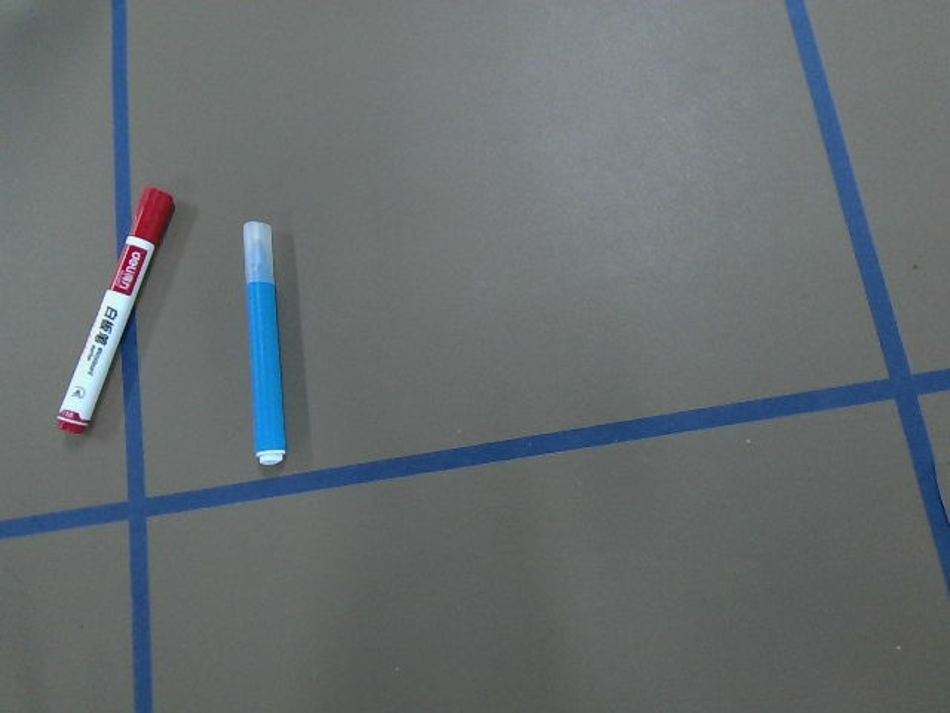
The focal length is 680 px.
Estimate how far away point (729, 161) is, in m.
0.361
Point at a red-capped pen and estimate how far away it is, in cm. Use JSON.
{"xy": [109, 330], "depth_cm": 37.9}
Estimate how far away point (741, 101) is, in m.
0.367
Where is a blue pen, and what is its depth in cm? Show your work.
Pixel: (264, 351)
Endpoints: (258, 221), (271, 466)
Span in the image = √((271 - 258)² + (466 - 221)²) = 245 px
Actual span ≈ 13.5 cm
Distance = focal length · actual span / span in the image = 680 · 13.5 / 245 = 37.5 cm
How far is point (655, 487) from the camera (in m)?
0.333
